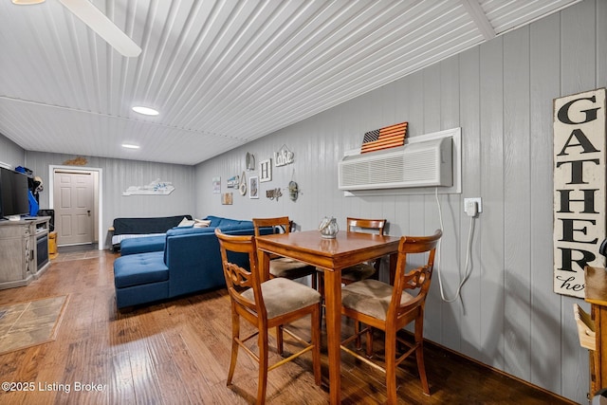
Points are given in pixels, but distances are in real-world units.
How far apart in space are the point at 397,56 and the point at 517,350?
2.20 meters

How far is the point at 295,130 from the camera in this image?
345cm

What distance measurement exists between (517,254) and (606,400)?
1.22 metres

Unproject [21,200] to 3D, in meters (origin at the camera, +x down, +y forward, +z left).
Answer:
(-0.03, 3.79, 4.34)

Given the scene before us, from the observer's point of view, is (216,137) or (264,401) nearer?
(264,401)

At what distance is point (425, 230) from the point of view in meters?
2.05

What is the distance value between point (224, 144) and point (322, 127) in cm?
245

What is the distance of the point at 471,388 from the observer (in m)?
1.55

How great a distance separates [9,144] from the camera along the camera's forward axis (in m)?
4.24

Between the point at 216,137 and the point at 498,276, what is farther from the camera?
the point at 216,137

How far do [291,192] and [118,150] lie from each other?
4226 millimetres

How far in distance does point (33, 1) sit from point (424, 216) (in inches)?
102

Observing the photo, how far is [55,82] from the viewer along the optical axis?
7.34ft

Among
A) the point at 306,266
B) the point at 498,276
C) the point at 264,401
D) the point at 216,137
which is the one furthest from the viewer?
the point at 216,137

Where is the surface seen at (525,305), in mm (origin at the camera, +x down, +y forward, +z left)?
(658, 1566, -1415)

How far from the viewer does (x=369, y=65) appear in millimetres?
2008

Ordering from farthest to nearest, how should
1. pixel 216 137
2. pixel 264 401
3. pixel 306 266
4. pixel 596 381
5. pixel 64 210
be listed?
pixel 64 210 > pixel 216 137 > pixel 306 266 > pixel 264 401 > pixel 596 381

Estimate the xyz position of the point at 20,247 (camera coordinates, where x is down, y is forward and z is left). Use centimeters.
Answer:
(60, 329, 379)

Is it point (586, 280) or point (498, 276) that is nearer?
point (586, 280)

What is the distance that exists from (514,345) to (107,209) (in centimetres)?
761

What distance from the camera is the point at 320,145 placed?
3043mm

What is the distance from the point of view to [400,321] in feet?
4.49

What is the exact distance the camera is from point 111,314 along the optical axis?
2541mm
